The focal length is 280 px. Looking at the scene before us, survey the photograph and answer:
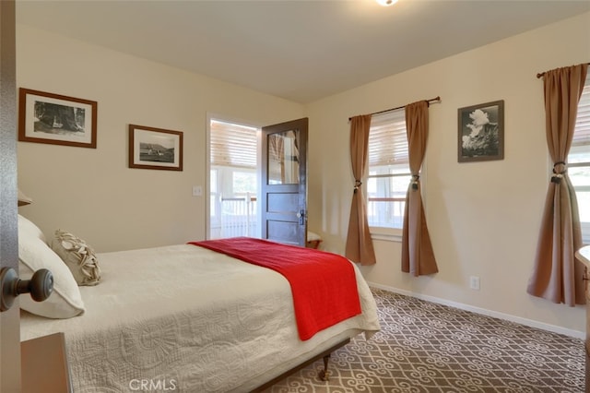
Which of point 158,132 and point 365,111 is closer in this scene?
point 158,132

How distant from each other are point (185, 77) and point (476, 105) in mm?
3266

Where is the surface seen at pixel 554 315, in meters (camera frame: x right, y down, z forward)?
(2.26, 1.03, 2.44)

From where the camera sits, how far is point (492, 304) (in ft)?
9.11

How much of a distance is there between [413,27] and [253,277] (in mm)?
2542

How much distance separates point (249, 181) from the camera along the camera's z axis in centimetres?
560

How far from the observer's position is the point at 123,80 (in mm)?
2957

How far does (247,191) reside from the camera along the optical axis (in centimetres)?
555

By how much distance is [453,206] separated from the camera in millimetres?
3057

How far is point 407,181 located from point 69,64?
3.75m

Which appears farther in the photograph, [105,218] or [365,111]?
[365,111]

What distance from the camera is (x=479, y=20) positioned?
2.43 meters

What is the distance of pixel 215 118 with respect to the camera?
12.0 ft

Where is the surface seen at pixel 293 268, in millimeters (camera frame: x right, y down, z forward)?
(-8, 444, 1717)

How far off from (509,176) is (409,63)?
5.29 ft

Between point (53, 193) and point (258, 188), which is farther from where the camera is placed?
point (258, 188)

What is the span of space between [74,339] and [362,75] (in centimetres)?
363

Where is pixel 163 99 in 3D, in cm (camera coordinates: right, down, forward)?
(-152, -112, 323)

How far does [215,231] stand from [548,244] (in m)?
4.50

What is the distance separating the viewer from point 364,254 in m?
3.66

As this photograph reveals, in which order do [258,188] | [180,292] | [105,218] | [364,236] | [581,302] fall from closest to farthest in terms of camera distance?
[180,292] < [581,302] < [105,218] < [364,236] < [258,188]

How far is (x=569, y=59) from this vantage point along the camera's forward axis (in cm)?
239

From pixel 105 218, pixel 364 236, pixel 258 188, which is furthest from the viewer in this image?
pixel 258 188
